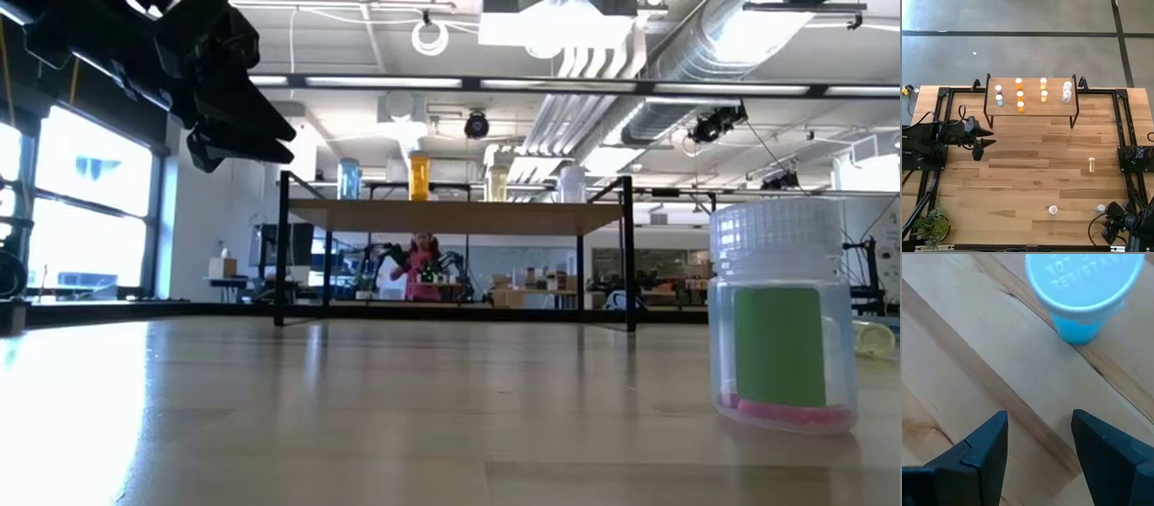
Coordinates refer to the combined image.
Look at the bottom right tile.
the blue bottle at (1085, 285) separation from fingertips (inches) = 2.8
